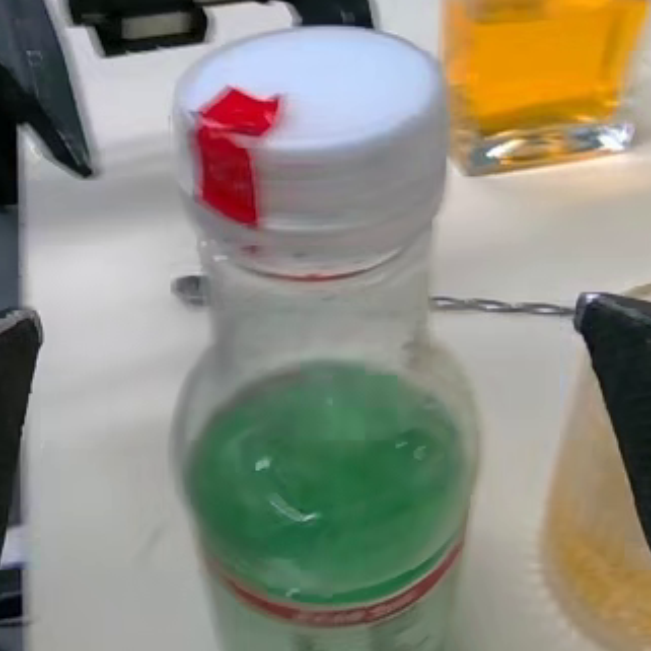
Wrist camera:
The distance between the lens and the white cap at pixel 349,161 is 10 cm.
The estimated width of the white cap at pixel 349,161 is 4 cm.
